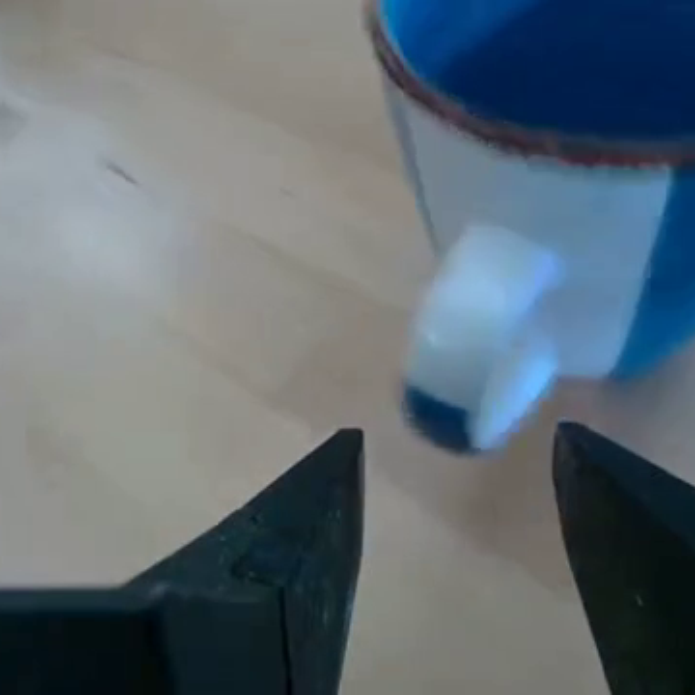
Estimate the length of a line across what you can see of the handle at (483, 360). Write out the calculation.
Real size ≈ 4.0 cm
Edge pixels: (468, 451), (505, 230)
Size in pixels = √((505 − 468)² + (451 − 230)²) = 224 px
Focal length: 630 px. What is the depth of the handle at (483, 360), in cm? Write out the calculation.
Depth = focal length × real size ÷ size in pixels = 630 × 4.0 ÷ 224 = 11.2 cm
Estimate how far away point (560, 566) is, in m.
0.161
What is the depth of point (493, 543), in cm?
16.7
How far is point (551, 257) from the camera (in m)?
0.107
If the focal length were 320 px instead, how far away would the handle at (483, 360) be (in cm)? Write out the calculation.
Depth = focal length × real size ÷ size in pixels = 320 × 4.0 ÷ 224 = 5.7 cm
